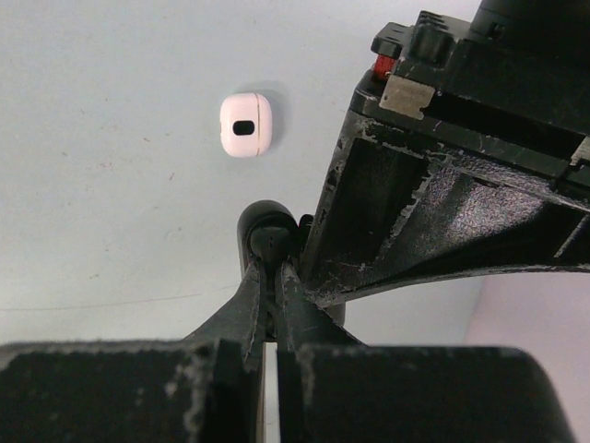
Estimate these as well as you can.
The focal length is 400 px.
depth reading for the spot at pixel [362, 231] - 12 centimetres
depth reading for the spot at pixel [120, 29] - 29 centimetres
depth reading for the spot at pixel [195, 129] - 34 centimetres
depth reading for the spot at pixel [393, 317] - 53 centimetres
depth reading for the spot at pixel [297, 245] - 15 centimetres
depth reading for the spot at pixel [511, 228] - 11 centimetres
